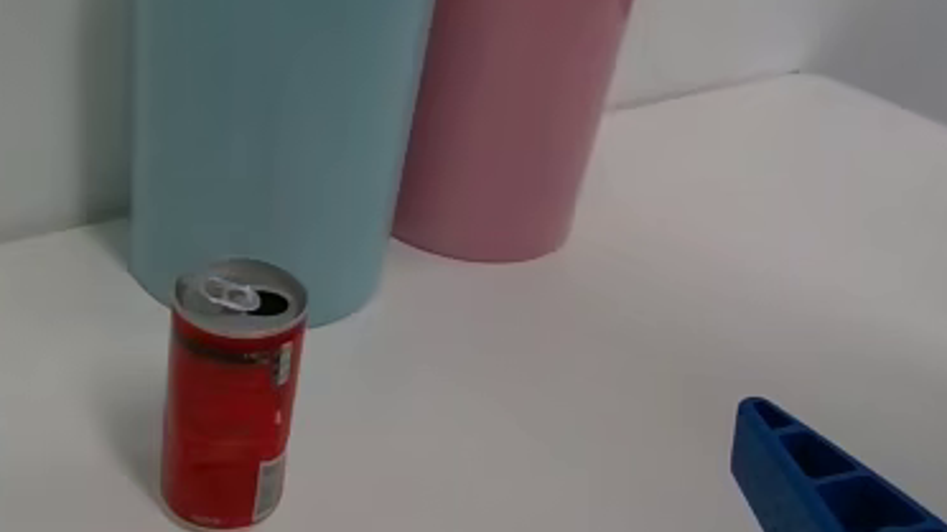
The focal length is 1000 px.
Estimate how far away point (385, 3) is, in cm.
47.5
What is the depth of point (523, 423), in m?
0.497
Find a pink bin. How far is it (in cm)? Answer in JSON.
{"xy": [518, 64], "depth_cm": 57.8}
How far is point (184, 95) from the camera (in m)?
0.493
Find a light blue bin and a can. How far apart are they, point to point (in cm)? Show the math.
Light blue bin: pixel (283, 90), depth ≈ 48.1 cm
Can: pixel (235, 403), depth ≈ 37.7 cm
Gap across the image ≈ 12.5 cm
Depth gap = 48.1 - 37.7 = 10.4 cm
Straight-line distance = √(gap across the image² + depth gap²) = √(12.5² + 10.4²) = 16.3 cm
